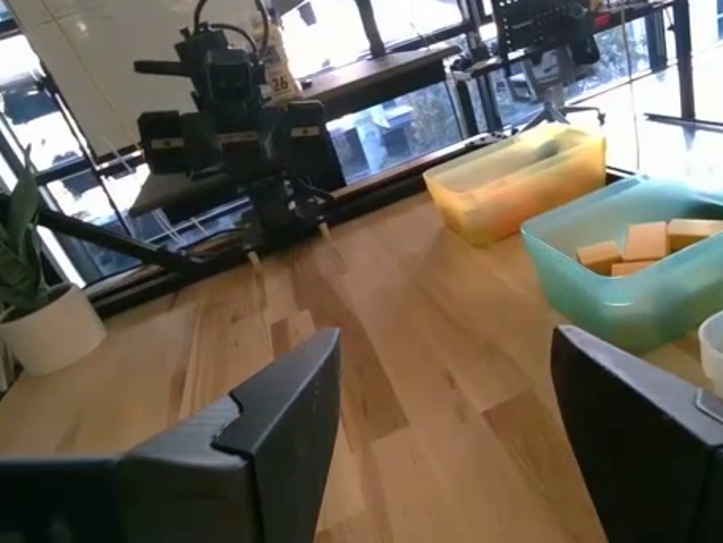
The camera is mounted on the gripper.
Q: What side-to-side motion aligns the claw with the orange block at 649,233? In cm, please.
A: right: 18.7 cm
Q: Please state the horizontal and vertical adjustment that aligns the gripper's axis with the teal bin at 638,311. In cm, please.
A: right: 13.6 cm, down: 8.8 cm
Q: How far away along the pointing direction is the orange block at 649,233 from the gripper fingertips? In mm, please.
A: 301 mm
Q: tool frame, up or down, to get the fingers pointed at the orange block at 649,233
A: down
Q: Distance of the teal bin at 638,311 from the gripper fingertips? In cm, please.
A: 25.5 cm
